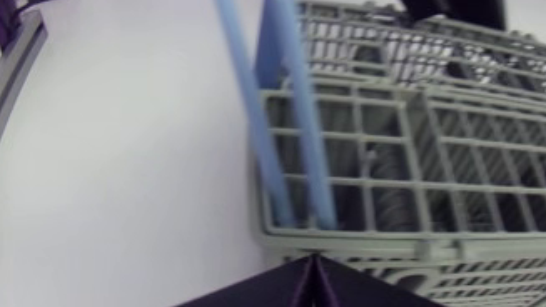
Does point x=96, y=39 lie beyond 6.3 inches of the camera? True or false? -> true
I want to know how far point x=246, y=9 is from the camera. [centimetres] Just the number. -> 42.6
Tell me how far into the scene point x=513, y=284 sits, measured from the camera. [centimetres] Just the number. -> 15.3
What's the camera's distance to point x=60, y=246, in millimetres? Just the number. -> 226
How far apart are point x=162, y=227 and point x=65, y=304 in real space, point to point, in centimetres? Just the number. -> 8.4
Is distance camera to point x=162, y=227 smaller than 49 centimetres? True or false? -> true
